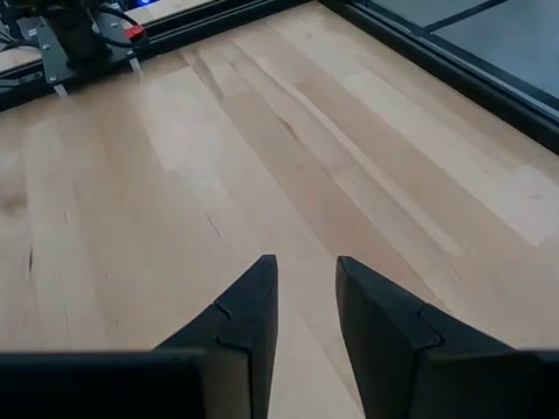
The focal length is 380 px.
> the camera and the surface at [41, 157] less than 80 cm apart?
yes
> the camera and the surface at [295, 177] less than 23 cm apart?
no
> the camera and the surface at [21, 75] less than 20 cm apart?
no
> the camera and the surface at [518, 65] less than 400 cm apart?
yes
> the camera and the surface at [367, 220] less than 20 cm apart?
no
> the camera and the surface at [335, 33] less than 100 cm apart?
yes
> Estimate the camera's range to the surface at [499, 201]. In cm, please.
33.8
